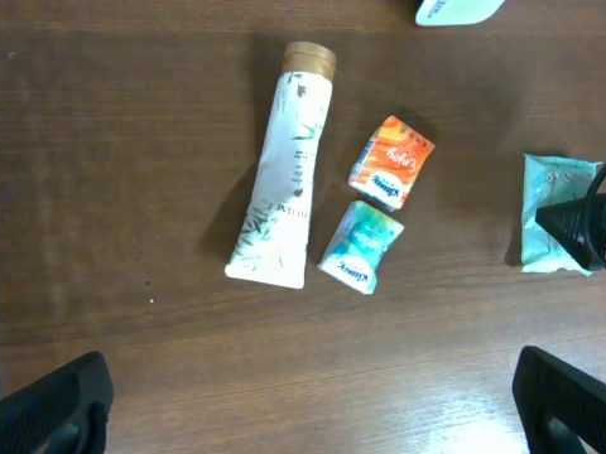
### Is the spot at pixel [417, 116] further away from the camera than the spot at pixel [285, 97]? Answer yes or no.
Yes.

### If I'm looking through this camera, how far away is the spot at pixel [410, 187] (m)? Number only.
0.412

### Quick check: how far is the spot at pixel [417, 116] from the spot at pixel [195, 295] (m)? Number only.
0.280

### what depth is the spot at pixel [49, 323] at
[m] Number only.
0.346

### Judging by depth only, is the spot at pixel [195, 295] nearer to the viewer than the spot at pixel [554, 377]? Answer yes or no.
No.

### Camera distance of the spot at pixel [504, 419] (m)? Number only.
0.419

